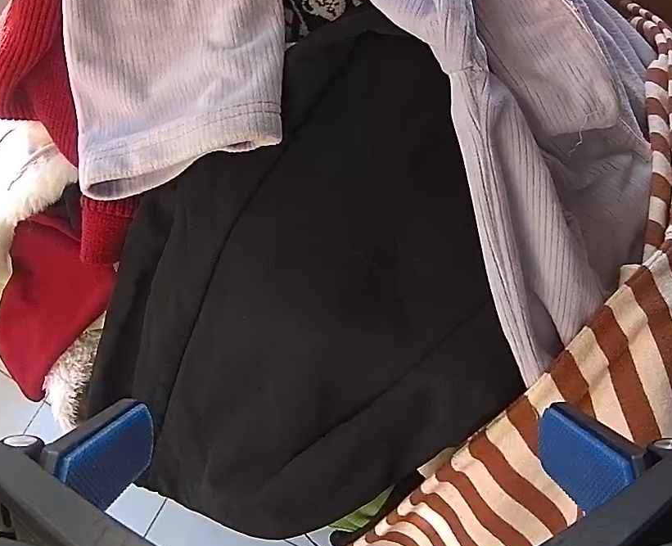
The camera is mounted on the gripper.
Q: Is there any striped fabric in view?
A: Yes, there is striped fabric on the right side.
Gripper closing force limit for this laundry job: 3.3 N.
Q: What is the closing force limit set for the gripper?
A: 3.3 N
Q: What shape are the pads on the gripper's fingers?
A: The pads are roughly rectangular.
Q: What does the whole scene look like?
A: A pile of clothes and fabrics fills the view, with a large black piece in the middle and pale lavender ribbed fabric above and beside it. Red fabric and white fluffy trim lie on the left, and a brown-and-cream striped cloth runs along the right. Two blue-padded gripper fingers reach in from the bottom corners.
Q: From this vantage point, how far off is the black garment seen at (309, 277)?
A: 337 mm
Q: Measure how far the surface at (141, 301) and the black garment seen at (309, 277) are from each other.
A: 136 mm
